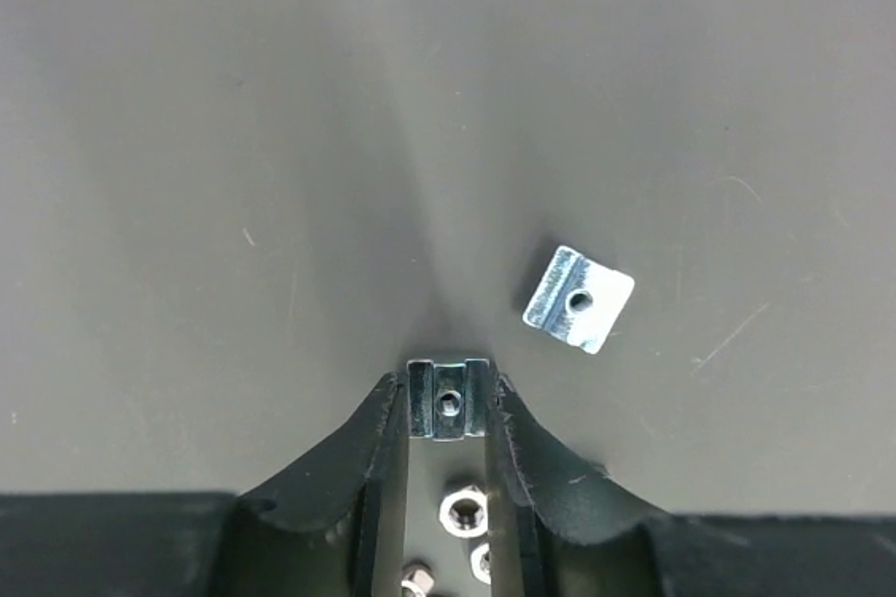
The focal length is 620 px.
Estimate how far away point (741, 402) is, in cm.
15.0
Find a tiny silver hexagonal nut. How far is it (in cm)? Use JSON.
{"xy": [463, 507], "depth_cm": 15.9}
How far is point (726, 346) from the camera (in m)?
0.15
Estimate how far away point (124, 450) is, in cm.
15.8
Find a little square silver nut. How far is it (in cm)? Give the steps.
Pixel: (580, 299)
Edges: (540, 281), (615, 319)
Size in the image = sqrt((615 - 540)**2 + (319 - 281)**2) = 84 px
True size ~ 1.9 cm
Depth = focal length * true size / size in the image = 620 * 1.9 / 84 = 14.0 cm
